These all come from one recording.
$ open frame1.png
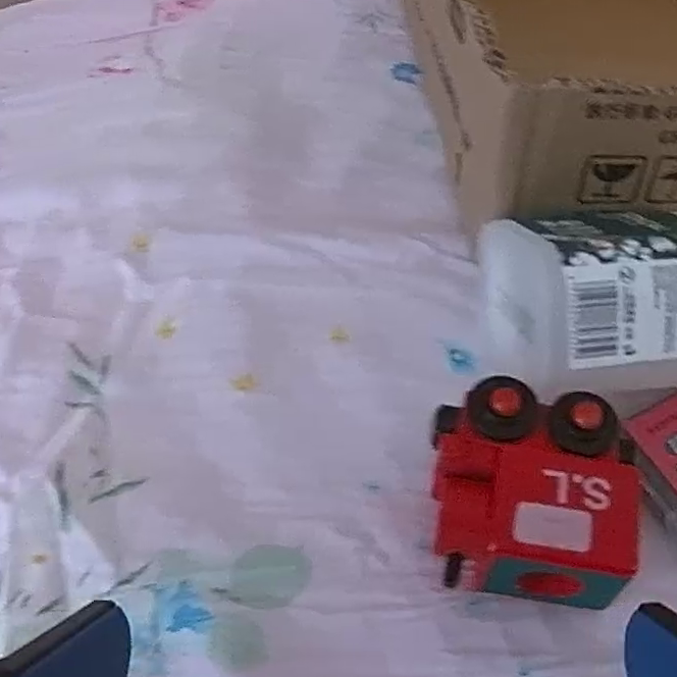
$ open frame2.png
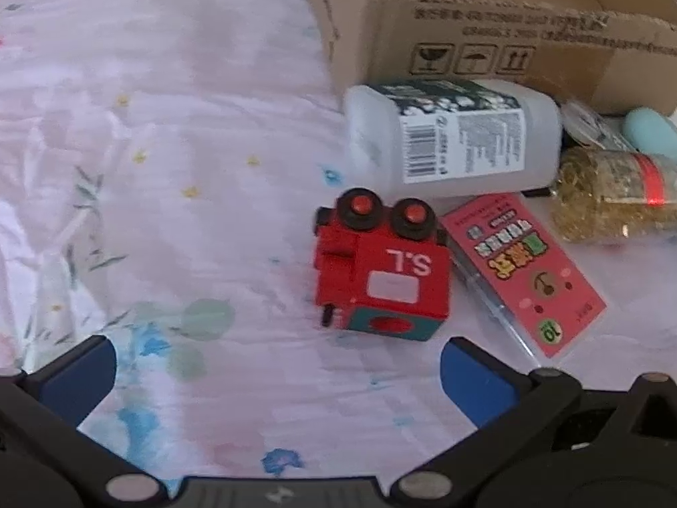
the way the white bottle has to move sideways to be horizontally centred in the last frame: left.
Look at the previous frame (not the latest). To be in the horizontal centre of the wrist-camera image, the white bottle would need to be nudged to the left.
